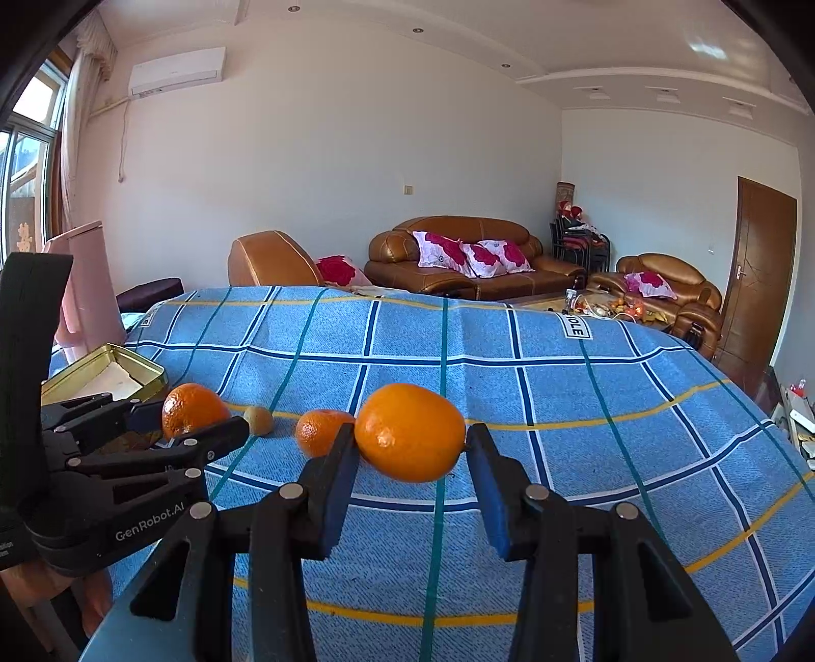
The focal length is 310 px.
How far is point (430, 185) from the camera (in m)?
2.69
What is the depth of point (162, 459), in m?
0.09
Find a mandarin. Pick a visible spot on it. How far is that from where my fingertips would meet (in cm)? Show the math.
Where the fingertips would meet: at (413, 436), depth ≈ 12.9 cm
Mandarin: at (408, 431), depth ≈ 9.9 cm
Forward = object depth - fingertip depth = 9.9 - 12.9 = -3.0 cm
Right of the fingertips ≈ -0.2 cm
Down from the fingertips ≈ -1.0 cm
Total distance = sqrt(forward^2 + right^2 + down^2) = sqrt((-3.0)^2 + (-0.2)^2 + (-1.0)^2) = 3.2 cm
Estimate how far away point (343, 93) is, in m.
1.92
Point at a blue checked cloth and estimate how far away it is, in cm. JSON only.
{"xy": [609, 412], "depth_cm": 24.0}
